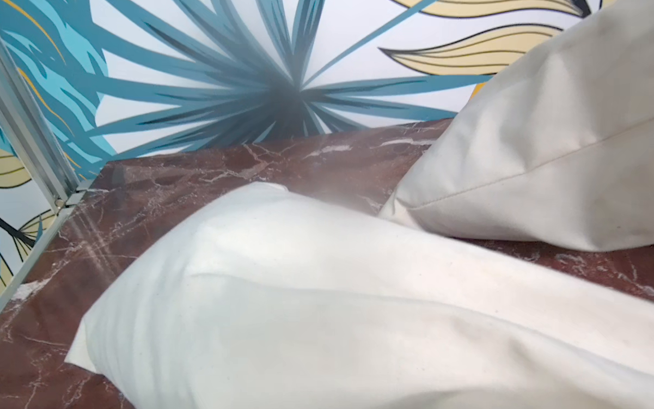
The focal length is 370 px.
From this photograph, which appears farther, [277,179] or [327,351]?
[277,179]

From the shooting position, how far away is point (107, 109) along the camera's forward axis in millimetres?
414

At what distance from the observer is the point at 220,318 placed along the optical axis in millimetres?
139

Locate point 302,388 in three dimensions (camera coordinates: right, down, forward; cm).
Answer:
(-0.8, 5.7, 11.5)

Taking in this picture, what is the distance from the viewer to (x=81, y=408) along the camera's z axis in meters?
0.199

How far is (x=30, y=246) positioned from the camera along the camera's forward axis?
397mm

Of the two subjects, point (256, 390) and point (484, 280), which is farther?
point (484, 280)

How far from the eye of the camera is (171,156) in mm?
444

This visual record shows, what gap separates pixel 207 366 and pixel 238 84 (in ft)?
1.137

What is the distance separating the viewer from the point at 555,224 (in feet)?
0.749

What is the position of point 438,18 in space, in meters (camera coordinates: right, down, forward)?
(0.110, -0.174, 0.413)

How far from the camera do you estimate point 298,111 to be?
443 millimetres

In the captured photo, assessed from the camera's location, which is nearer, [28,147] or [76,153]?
[28,147]

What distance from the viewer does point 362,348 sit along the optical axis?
0.120m

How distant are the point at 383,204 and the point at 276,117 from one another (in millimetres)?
193

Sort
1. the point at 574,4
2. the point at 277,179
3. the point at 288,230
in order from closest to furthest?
the point at 288,230, the point at 277,179, the point at 574,4

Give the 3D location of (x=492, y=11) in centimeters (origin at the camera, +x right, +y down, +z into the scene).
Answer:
(16.3, -17.9, 41.7)

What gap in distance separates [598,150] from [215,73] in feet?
1.137

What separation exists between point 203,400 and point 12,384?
0.198 meters

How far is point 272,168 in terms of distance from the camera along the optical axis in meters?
0.405

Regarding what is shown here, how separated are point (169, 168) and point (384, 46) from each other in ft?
0.888

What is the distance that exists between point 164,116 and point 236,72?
10.0cm

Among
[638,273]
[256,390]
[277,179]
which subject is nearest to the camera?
[256,390]
